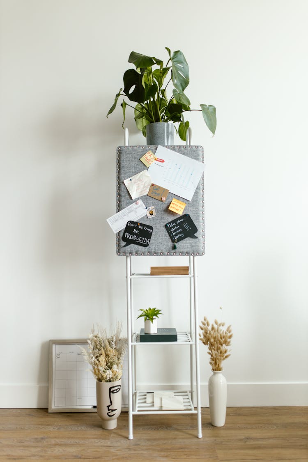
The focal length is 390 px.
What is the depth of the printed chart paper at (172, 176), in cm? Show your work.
Endpoints: (149, 166), (197, 187)
True span: about 25.9 cm
Apparent span = sqrt((197 - 149)^2 + (187 - 166)^2) = 52 px
Distance from the camera = focal length * true span / apparent span = 390 * 25.9 / 52 = 194.2 cm
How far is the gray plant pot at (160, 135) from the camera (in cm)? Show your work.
Endpoints: (145, 134), (174, 134)
True span: about 14.6 cm
Apparent span = 174 - 145 = 29 px
Distance from the camera = focal length * true span / apparent span = 390 * 14.6 / 29 = 196.3 cm
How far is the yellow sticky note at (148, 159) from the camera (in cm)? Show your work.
Endpoints: (143, 164), (154, 153)
True span: about 7.3 cm
Apparent span = sqrt((154 - 143)^2 + (164 - 153)^2) = 16 px
Distance from the camera = focal length * true span / apparent span = 390 * 7.3 / 16 = 177.9 cm
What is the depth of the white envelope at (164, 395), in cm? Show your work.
Endpoints: (153, 396), (174, 396)
True span: about 11.0 cm
Apparent span = 174 - 153 = 21 px
Distance from the camera = focal length * true span / apparent span = 390 * 11.0 / 21 = 204.3 cm
